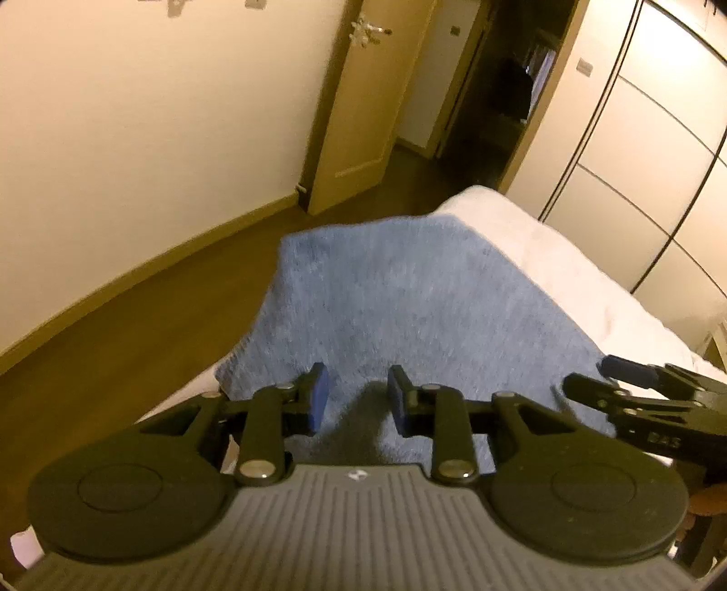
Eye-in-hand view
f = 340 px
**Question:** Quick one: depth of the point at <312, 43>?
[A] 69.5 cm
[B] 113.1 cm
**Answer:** [B]

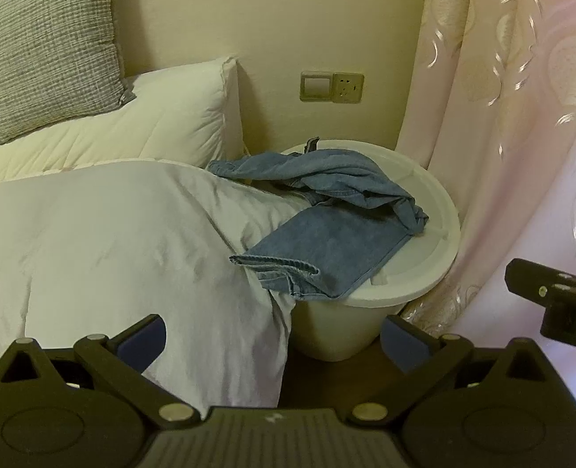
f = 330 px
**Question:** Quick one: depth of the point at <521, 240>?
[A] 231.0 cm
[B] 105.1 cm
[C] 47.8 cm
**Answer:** [C]

